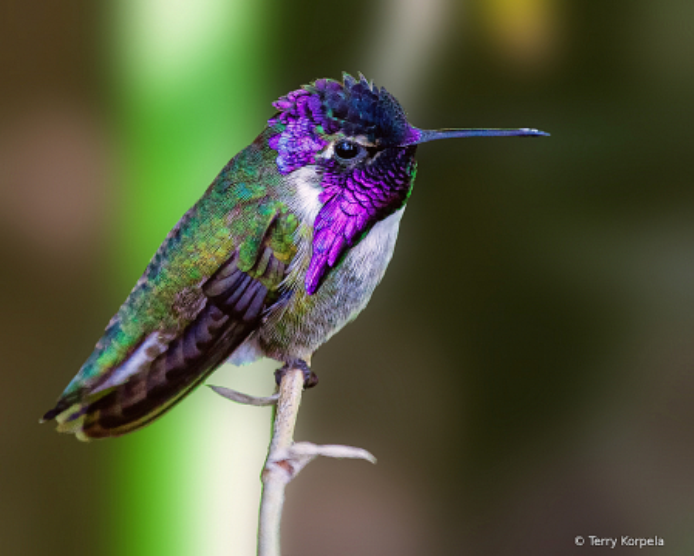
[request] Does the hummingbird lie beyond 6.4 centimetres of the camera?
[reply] Yes
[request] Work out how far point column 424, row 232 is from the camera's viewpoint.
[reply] 16.6 centimetres
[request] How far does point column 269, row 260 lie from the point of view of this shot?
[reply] 12.4 centimetres
